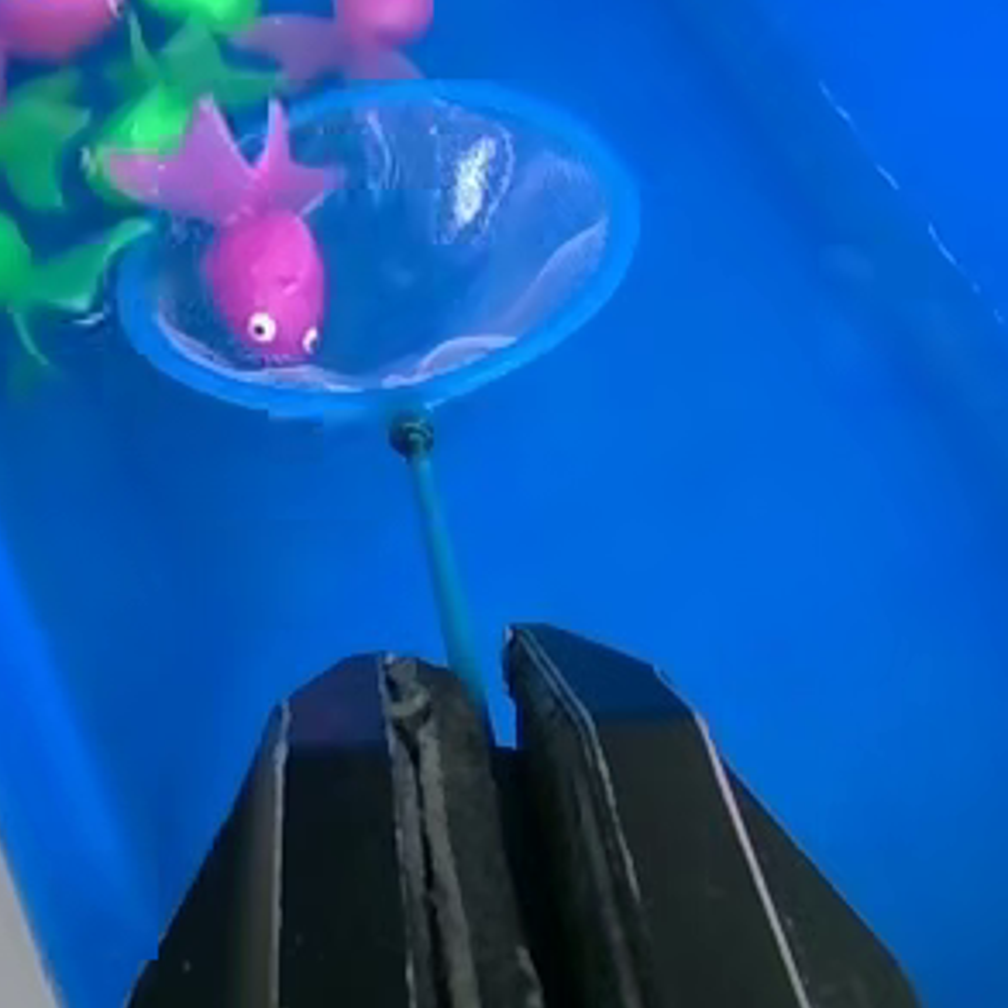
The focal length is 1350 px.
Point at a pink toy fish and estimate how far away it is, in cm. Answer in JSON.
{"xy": [259, 263], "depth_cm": 17.8}
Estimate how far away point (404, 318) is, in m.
0.184
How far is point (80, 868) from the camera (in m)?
0.113
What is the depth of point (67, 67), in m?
0.209
